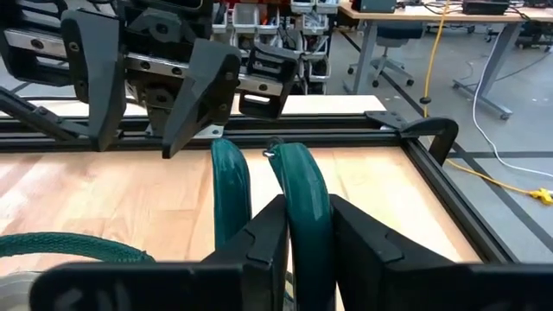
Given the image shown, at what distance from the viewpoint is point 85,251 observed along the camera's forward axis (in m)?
0.11

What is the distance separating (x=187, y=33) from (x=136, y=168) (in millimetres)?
230

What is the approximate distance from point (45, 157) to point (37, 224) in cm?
11.4

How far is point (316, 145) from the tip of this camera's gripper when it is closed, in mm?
280

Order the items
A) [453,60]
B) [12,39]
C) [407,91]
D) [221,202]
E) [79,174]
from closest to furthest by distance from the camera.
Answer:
[221,202]
[12,39]
[79,174]
[407,91]
[453,60]

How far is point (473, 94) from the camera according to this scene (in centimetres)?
236.9

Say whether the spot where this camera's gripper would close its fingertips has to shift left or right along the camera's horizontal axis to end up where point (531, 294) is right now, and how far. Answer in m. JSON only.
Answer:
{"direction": "right", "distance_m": 0.021}

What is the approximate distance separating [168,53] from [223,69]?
0.04 m

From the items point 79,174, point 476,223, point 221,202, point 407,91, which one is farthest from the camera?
point 407,91

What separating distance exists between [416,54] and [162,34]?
3447mm

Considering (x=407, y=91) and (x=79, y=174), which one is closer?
(x=79, y=174)

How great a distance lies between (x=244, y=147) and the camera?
1.241 feet

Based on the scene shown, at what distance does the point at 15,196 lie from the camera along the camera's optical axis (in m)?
0.30

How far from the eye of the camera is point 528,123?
2.04 meters

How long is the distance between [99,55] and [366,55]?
240.0 cm

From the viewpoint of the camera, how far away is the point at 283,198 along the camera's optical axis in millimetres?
98

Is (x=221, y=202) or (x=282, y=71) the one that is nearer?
(x=221, y=202)

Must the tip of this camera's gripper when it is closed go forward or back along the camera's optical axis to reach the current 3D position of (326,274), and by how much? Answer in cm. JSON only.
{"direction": "back", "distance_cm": 2.7}

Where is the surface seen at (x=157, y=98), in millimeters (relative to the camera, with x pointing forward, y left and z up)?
(182, 79, 38)

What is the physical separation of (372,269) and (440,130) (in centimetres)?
42.9

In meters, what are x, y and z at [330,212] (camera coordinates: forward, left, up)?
(0.087, -0.016, -0.017)

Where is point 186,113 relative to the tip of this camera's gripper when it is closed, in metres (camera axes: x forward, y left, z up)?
(0.034, 0.058, 0.041)

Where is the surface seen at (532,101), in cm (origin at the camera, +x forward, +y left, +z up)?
(229.4, -212.9, 45.9)

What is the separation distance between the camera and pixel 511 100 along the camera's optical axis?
7.547 feet

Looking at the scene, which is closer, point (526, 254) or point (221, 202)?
point (221, 202)

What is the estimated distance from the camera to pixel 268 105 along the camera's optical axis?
214mm

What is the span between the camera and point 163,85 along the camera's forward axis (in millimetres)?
177
